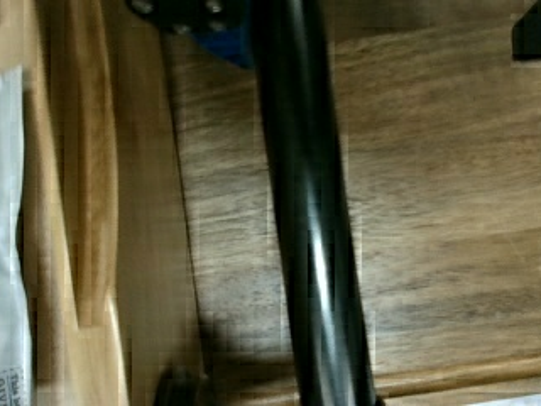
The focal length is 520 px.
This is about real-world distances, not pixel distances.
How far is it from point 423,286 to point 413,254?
0.014 m

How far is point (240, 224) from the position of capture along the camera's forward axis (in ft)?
0.703

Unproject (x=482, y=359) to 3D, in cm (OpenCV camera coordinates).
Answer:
(8.5, 6.3, 21.0)

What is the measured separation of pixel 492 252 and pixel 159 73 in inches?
5.85

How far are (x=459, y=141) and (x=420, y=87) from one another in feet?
0.089

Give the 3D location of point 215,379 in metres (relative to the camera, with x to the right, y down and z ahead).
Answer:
(-0.022, 0.072, 0.214)

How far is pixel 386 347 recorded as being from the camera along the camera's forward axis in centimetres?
21.1

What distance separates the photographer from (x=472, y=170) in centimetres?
21.0

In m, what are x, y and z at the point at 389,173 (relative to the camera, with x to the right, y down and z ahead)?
(0.049, -0.012, 0.211)

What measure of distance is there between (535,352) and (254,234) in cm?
12.3

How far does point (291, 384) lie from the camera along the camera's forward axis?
213 mm

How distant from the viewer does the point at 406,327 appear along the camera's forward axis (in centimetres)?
21.1

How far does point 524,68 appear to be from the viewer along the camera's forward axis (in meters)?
0.209

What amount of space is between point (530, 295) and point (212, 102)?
0.151m

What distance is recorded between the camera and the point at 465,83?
0.689ft

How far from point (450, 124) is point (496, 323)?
83 millimetres

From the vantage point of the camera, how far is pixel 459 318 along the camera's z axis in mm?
210

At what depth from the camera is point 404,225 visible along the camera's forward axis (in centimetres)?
21.1
